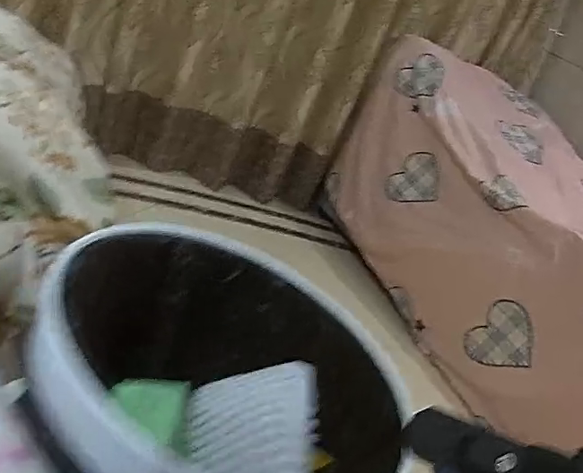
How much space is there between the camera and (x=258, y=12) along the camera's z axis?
70.55 inches

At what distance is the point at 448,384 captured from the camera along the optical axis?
1.53 meters

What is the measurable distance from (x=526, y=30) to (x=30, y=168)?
2.27 metres

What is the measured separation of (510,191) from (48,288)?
1504 millimetres

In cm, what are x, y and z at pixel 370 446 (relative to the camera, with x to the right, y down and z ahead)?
(4.8, 11.3, 29.2)

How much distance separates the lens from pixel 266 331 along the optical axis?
0.36m

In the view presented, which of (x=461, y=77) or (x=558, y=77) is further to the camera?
(x=558, y=77)

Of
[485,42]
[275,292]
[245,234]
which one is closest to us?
[275,292]

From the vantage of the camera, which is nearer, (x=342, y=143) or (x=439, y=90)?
(x=439, y=90)

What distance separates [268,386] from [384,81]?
188.1 centimetres

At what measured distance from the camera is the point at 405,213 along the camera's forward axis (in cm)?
177.7

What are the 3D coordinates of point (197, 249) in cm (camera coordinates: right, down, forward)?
(-5.8, 0.8, 34.0)

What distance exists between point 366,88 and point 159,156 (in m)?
0.81

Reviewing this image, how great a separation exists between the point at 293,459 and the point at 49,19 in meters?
1.70

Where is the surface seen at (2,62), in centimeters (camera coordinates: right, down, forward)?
(-38.0, -26.8, 68.4)

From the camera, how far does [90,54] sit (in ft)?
5.29

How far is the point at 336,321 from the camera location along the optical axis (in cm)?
34.8

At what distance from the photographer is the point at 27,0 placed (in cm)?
145.6

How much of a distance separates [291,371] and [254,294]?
0.11m

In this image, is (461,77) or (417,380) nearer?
(417,380)

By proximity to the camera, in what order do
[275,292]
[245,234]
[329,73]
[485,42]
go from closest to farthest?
[275,292], [245,234], [329,73], [485,42]

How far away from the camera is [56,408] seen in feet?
0.63

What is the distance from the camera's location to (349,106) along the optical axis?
206.0cm
